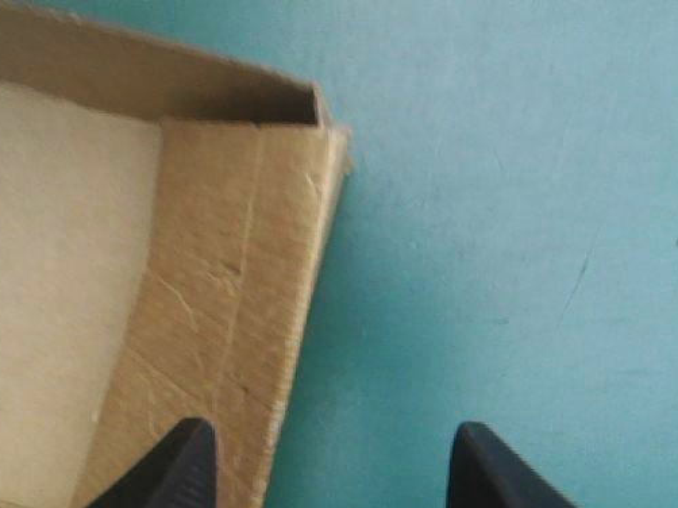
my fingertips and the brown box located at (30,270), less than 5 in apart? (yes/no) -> No.
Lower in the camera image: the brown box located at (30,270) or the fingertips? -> The fingertips.
